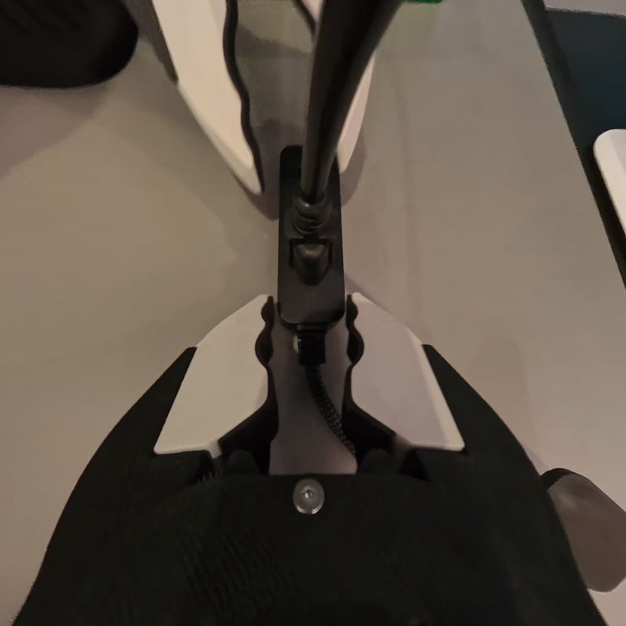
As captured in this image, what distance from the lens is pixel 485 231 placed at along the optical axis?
0.196m

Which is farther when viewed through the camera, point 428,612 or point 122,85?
point 122,85

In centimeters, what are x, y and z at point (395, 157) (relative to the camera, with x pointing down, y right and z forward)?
(-12.3, 6.6, 20.9)

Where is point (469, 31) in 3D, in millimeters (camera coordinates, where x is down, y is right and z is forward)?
(-274, 152, 256)

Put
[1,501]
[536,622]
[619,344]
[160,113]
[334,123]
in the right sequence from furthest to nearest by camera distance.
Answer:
[160,113], [619,344], [1,501], [334,123], [536,622]

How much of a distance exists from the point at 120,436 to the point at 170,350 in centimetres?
10.1

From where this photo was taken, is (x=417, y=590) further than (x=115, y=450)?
No

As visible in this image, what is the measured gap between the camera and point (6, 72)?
0.193 metres

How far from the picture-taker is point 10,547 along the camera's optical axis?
4.98 inches

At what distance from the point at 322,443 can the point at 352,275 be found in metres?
0.106

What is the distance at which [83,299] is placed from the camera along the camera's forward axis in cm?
16.2

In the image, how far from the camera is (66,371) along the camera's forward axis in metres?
0.150

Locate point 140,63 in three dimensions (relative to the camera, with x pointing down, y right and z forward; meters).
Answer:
(-0.206, -0.142, 0.216)

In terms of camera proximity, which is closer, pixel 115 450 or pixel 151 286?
pixel 115 450

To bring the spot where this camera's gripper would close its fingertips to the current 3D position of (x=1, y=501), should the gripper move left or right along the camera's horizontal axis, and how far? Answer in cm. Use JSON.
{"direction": "left", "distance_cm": 15.5}

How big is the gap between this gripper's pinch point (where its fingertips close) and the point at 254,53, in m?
0.240

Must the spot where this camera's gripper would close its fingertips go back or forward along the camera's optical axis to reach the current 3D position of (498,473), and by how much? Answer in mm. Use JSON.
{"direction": "back", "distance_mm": 88}

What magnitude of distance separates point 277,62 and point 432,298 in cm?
24.0

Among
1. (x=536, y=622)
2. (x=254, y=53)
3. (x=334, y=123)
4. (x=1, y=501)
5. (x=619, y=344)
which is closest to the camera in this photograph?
(x=536, y=622)

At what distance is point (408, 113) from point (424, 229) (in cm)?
11.1

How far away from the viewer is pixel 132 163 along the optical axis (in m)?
0.191

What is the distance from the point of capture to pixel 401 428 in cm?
6.7

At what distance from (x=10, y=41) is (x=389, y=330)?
328 millimetres

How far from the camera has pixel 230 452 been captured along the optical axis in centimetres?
6.5

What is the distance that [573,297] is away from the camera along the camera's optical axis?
0.610 ft

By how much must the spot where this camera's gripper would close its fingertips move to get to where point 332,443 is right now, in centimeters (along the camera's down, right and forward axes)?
(8.1, 1.2, 0.4)

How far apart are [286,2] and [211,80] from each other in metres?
0.243
